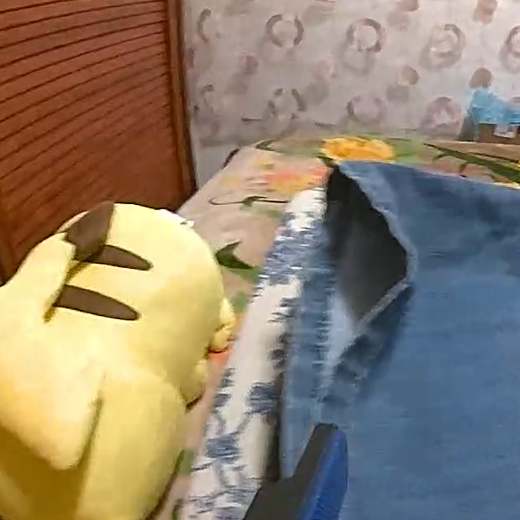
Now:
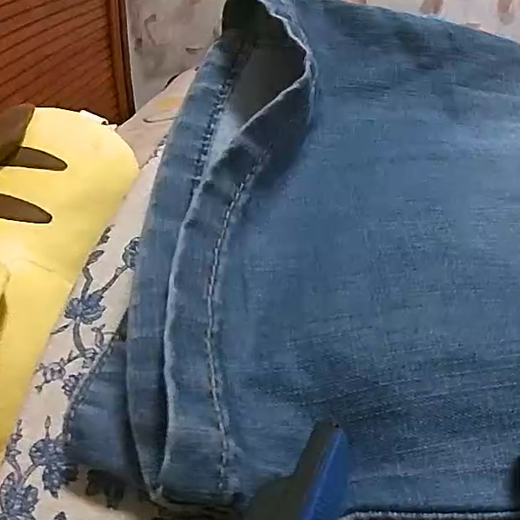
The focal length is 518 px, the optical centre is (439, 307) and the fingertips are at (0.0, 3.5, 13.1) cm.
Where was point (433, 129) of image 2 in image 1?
[507, 293]
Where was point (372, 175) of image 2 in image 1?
[460, 341]
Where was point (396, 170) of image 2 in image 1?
[479, 335]
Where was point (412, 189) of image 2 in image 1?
[493, 354]
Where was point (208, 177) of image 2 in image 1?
[337, 362]
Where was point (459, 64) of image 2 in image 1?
out of view
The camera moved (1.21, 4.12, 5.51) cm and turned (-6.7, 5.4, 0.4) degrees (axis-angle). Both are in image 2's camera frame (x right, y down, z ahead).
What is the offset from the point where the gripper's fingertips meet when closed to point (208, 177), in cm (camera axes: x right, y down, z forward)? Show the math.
Same point in image 1: (337, 362)
Lens distortion: too large to triangulate
Depth by eye ≈ 14.5 cm
Right of the camera ≈ -7.1 cm
Down from the camera ≈ -4.0 cm
From the fingertips = (right, down, depth) - fingertips = (-7.1, -4.0, 14.5) - (0.0, 3.5, 13.1) = (-7.1, -7.5, 1.4) cm
Between the fingers? no
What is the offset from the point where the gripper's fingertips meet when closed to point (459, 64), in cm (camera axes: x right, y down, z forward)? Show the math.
Same point in image 1: out of view, so can't triangulate
Depth by eye ≈ 23.3 cm
Right of the camera ≈ 1.0 cm
Down from the camera ≈ -11.9 cm
From the fingertips = (right, down, depth) - fingertips = (1.0, -11.9, 23.3) - (0.0, 3.5, 13.1) = (1.0, -15.4, 10.2) cm
Between the fingers? no
